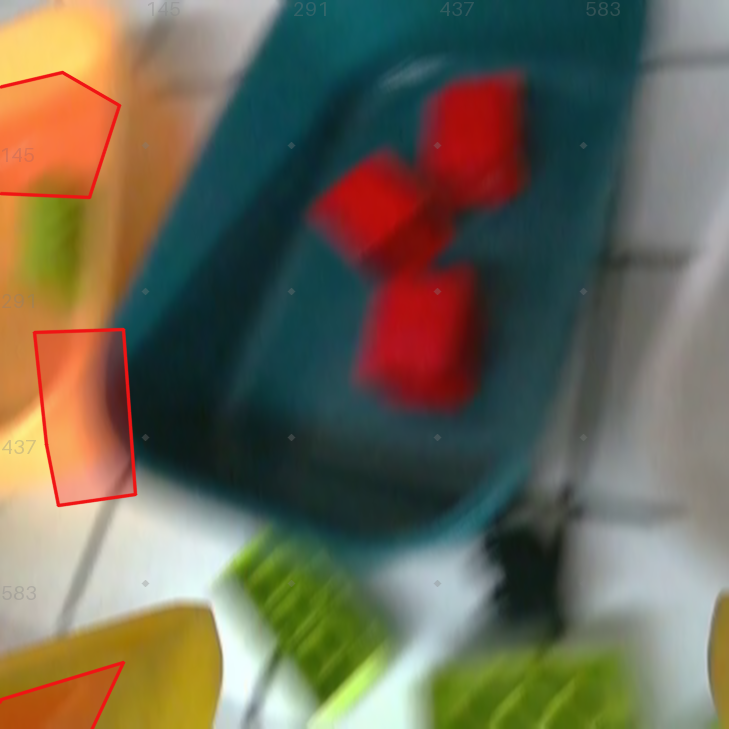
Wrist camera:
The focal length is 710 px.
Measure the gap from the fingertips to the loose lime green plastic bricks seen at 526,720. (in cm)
Around 13.6 cm
